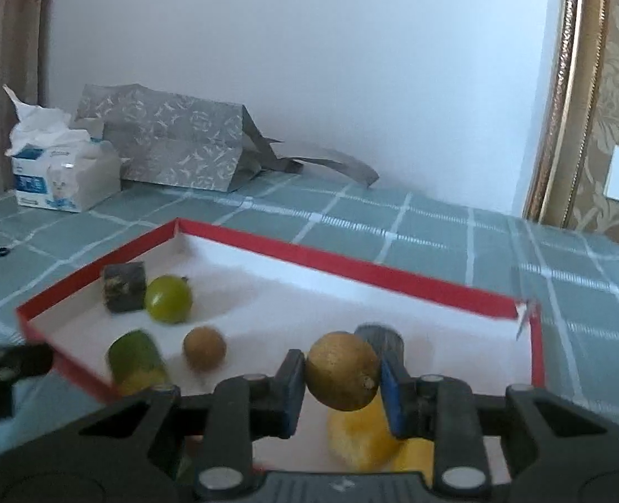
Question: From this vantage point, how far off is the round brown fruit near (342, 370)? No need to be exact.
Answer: 0.12 meters

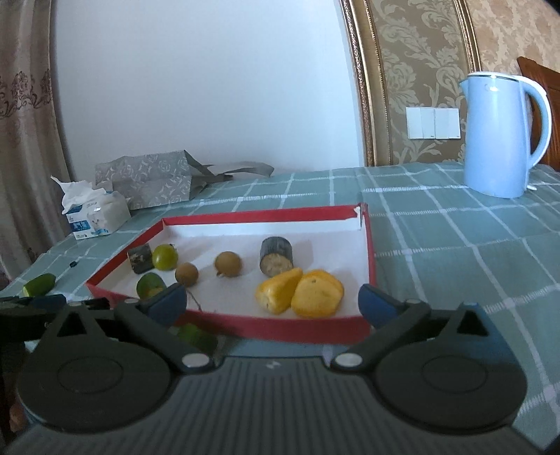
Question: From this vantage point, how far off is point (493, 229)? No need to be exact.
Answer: 0.27 meters

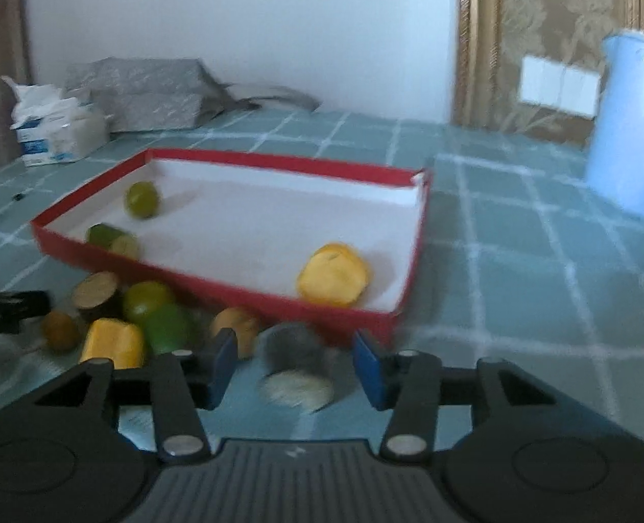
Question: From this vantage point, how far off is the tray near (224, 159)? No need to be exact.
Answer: 0.39 meters

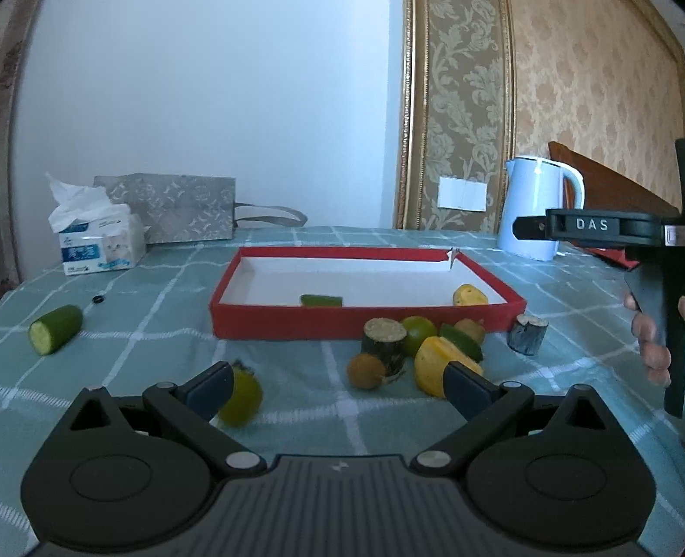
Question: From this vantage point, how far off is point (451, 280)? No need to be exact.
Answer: 0.45 meters

